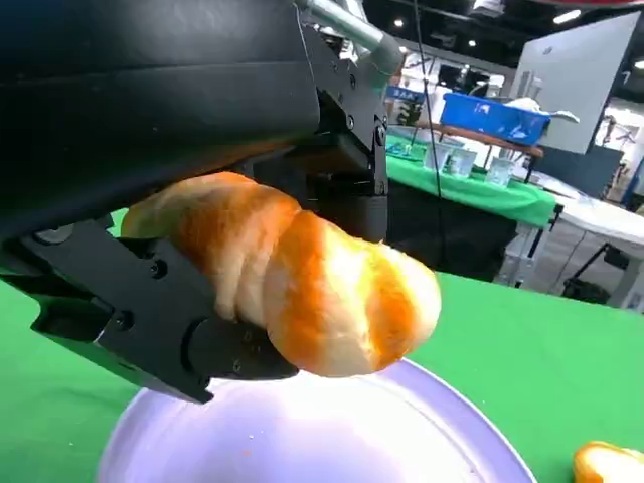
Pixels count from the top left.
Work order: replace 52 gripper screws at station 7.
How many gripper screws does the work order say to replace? The work order says to replace 52 gripper screws.
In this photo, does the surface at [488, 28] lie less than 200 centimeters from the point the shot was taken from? No
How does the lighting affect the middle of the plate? The middle of the plate looks very bright and washed out.
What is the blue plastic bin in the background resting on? The blue bin is resting on a brown wooden stand or shelf.
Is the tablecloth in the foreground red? No, the tablecloth in the foreground is green.
